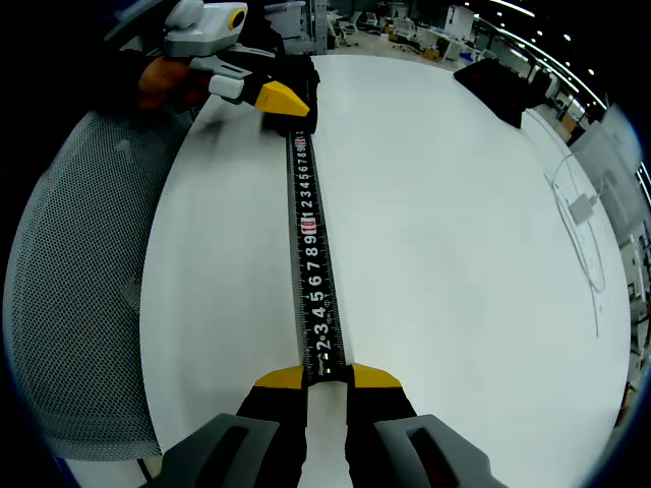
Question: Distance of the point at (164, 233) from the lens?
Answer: 16.4 cm

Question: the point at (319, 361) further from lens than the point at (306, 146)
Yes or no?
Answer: No

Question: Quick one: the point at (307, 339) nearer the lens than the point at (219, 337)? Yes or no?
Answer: Yes

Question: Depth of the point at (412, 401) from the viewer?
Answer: 11.5 cm

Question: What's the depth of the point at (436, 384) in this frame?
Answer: 11.8 cm

